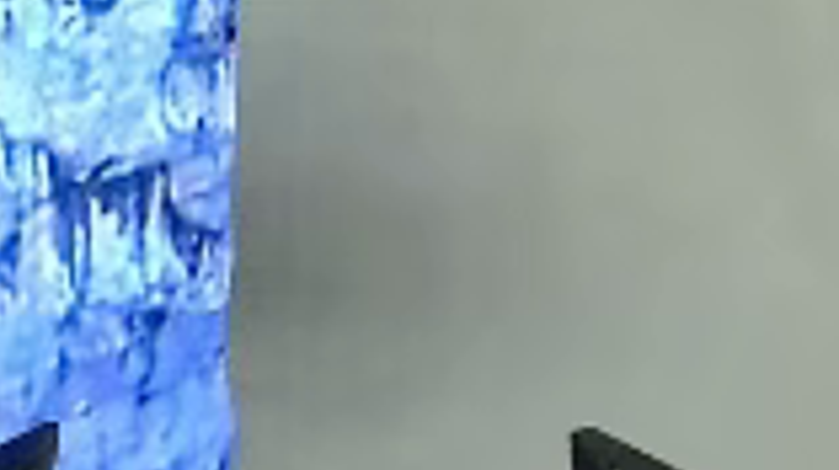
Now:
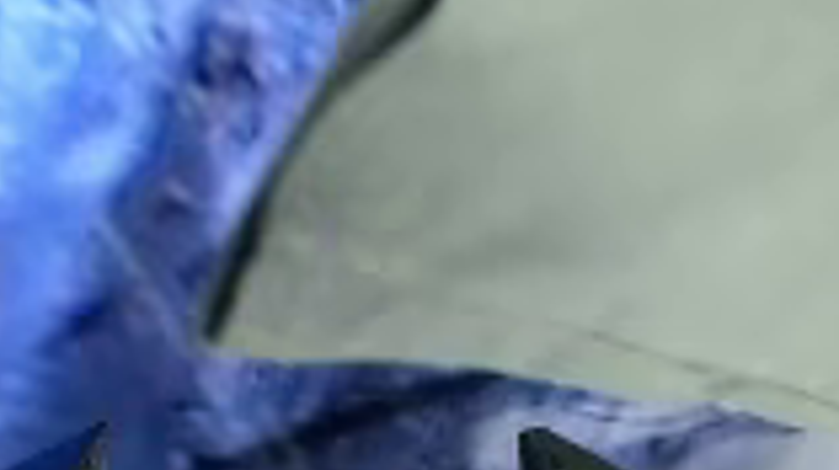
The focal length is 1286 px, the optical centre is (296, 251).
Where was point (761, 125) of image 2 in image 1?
[563, 249]
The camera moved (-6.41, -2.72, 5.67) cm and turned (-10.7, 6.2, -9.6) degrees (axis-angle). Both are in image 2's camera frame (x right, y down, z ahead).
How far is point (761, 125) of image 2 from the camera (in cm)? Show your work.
In image 1: (563, 249)
Lens distortion: small
Corrected for the turn = (563, 249) rotated by (10.7, -6.2, 9.6) degrees = (440, 42)
Disparity in x = 440 - 761 = -321 px
Pixels from centre = 440 - 296 = 144 px
Depth = (focal length · move right - pixels from centre · move ahead) / disparity = (1286 · (-6.41) - 144 · 5.67) / (-321) = (-8243.26 - 816.48) / (-321) = -9059.74 / (-321) = 28.2 cm
